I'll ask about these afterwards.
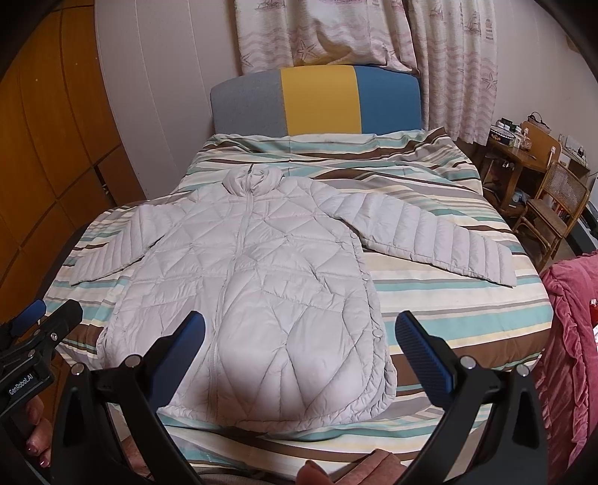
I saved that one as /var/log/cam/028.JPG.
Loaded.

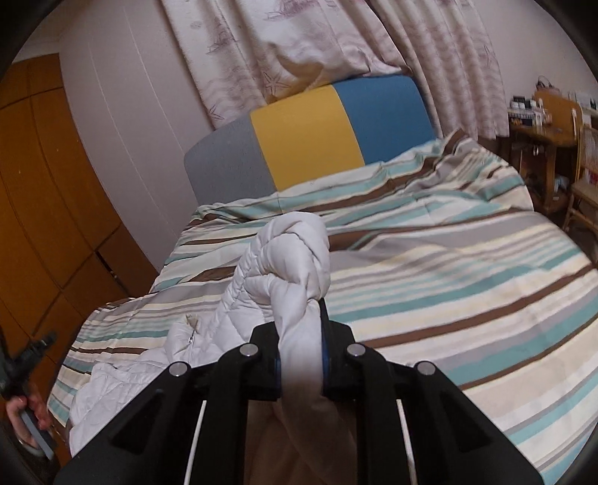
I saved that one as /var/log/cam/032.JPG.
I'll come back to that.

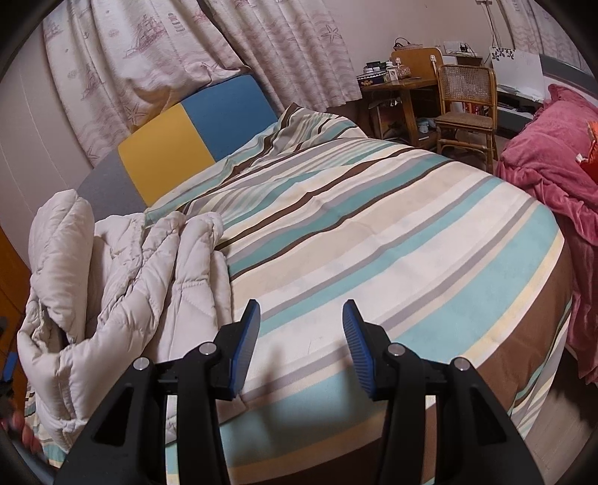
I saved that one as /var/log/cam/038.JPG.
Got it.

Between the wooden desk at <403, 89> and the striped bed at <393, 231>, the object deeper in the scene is the wooden desk.
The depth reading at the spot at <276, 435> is 129 millimetres.
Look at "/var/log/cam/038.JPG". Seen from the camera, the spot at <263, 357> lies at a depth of 186 millimetres.
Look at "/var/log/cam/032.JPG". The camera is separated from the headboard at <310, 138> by 835 millimetres.
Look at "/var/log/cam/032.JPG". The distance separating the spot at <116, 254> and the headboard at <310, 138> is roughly 1523 millimetres.
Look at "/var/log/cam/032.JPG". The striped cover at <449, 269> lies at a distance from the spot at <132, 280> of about 1850 millimetres.
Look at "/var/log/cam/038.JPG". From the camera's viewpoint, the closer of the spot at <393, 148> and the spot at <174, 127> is the spot at <393, 148>.
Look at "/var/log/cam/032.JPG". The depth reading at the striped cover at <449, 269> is 291 millimetres.
